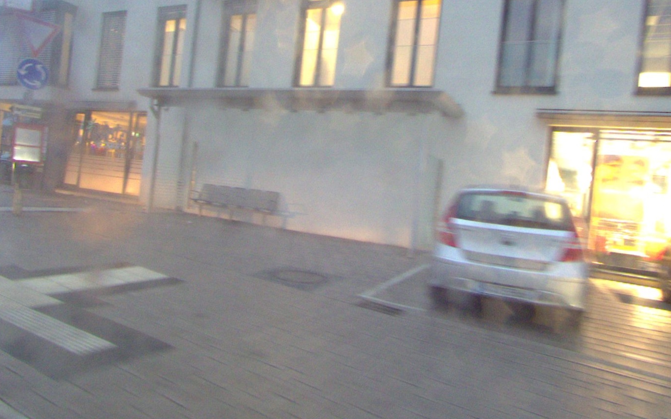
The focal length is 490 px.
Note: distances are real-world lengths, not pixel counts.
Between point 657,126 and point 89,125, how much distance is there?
15.6 metres

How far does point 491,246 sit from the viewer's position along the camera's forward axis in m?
5.31

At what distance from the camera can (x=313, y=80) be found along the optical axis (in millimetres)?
12110

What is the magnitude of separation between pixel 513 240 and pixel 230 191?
9104 millimetres

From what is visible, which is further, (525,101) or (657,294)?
(525,101)

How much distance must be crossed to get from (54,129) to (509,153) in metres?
14.7

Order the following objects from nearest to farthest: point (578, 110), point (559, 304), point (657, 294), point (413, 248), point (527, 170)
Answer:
point (559, 304)
point (657, 294)
point (578, 110)
point (527, 170)
point (413, 248)

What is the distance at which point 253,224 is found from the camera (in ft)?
41.1

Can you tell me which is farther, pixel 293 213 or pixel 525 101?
pixel 293 213

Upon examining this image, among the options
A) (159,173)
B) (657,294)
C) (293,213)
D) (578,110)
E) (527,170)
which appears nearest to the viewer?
(657,294)

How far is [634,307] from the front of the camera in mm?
6731

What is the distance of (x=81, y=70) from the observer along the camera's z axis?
51.8 feet

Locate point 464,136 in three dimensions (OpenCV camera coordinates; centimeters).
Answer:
(274, -149, 1030)

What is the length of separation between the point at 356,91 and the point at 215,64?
5780mm

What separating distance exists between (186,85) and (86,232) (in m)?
6.82

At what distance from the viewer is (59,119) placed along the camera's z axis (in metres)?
16.3

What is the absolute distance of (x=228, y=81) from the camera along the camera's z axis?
13.3 metres

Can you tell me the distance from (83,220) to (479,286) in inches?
305

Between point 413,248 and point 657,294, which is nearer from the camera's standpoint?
point 657,294

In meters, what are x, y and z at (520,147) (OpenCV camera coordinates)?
(3.72, -1.20, 9.81)

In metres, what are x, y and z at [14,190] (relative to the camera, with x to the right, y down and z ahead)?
(-10.07, -0.57, 15.09)

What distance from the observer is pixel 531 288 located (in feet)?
16.8

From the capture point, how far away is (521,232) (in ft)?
17.1
